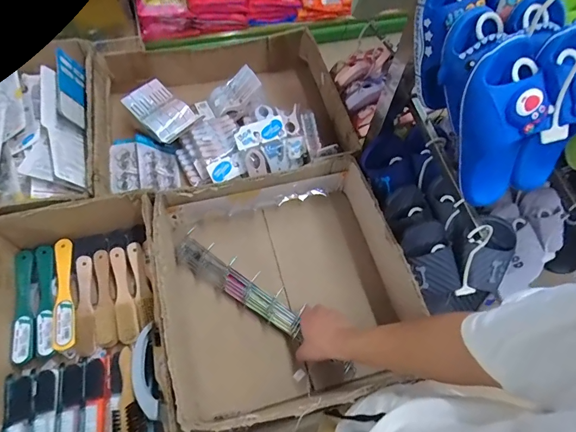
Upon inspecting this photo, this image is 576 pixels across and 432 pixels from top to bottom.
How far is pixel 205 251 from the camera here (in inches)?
32.07

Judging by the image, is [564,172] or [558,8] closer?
[558,8]

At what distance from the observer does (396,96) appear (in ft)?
2.45

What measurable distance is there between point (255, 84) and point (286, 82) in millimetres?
195

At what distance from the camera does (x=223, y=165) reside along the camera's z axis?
858 mm

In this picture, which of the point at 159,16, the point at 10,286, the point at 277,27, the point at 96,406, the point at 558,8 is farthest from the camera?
the point at 277,27

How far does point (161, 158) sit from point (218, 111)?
0.647 feet

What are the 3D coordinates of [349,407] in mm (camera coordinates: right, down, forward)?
(93, 290, 564)

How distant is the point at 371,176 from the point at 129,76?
731 millimetres

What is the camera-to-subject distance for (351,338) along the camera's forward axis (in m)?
0.59

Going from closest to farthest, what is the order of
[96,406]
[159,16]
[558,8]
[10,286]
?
[558,8]
[96,406]
[10,286]
[159,16]

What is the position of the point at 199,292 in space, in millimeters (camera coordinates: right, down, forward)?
(-182, 158, 767)

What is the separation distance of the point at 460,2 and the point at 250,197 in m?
0.55

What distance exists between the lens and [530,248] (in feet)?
2.42

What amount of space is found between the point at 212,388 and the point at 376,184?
50.8 cm

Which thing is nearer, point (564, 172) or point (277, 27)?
point (564, 172)

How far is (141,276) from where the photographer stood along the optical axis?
76.2cm

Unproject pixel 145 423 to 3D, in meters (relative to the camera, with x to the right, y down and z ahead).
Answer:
(-0.240, 0.350, 0.631)

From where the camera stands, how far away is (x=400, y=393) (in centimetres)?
52.9

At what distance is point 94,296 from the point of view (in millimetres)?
744

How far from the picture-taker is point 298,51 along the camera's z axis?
1094mm

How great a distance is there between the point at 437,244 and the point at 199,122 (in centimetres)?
62.2
